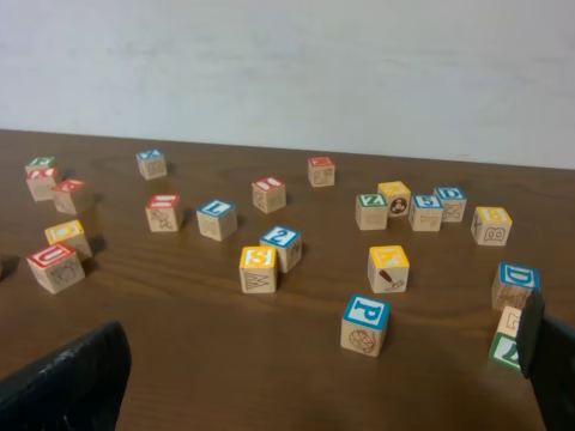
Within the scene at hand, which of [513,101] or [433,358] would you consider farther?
[513,101]

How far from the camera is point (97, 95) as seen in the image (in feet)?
2.155

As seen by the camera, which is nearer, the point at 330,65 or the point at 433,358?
the point at 433,358

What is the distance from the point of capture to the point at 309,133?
23.75 inches

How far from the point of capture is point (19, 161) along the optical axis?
2.018ft

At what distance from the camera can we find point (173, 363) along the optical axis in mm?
292

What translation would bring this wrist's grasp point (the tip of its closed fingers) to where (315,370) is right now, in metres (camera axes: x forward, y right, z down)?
(0.185, 0.013, 0.077)

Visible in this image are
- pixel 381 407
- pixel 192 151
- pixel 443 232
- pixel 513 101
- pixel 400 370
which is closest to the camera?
pixel 381 407

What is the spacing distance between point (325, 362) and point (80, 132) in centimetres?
62.1

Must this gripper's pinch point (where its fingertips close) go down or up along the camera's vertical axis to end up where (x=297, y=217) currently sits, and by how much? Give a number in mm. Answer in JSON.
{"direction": "up", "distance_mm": 32}

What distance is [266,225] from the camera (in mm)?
442

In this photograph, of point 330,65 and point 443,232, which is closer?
point 443,232

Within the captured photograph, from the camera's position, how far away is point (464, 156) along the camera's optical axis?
0.565 metres

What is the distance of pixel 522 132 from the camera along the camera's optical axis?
20.77 inches

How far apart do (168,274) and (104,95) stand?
41.6cm

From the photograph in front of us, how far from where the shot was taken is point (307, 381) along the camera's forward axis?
273 millimetres

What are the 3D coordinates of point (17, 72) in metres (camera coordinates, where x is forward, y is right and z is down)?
(0.672, -0.441, -0.235)

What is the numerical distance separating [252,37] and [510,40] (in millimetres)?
346

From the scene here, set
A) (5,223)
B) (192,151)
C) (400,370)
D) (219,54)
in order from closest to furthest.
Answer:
1. (400,370)
2. (5,223)
3. (219,54)
4. (192,151)

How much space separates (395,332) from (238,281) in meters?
0.147

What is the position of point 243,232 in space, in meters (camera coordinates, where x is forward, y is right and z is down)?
(0.432, -0.046, 0.019)

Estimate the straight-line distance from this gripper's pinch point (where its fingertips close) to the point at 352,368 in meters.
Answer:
0.203

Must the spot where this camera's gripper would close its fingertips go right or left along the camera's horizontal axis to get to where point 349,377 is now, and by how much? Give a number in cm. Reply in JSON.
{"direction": "right", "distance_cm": 3.6}

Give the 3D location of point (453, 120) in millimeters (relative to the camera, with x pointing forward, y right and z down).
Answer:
(542, 240, -138)

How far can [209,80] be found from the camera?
0.598 meters

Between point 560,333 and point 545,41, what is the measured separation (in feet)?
1.771

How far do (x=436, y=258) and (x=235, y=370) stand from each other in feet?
0.732
